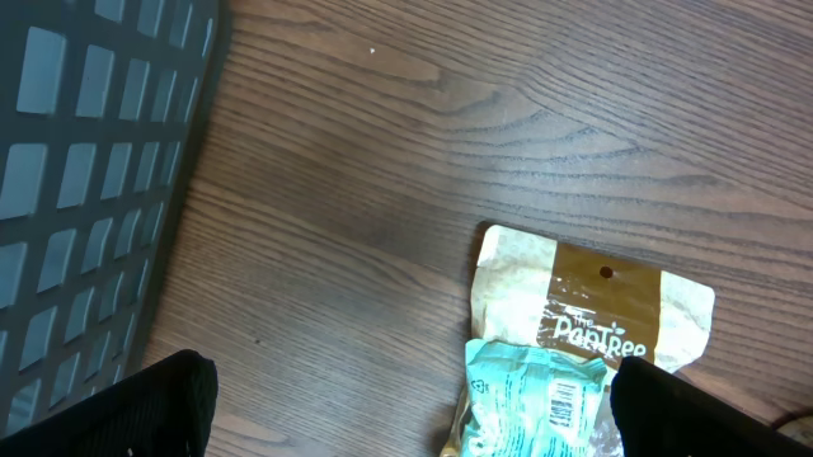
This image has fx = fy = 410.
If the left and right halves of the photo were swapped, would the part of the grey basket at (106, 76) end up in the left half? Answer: no
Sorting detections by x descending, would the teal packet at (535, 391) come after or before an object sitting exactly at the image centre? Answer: before
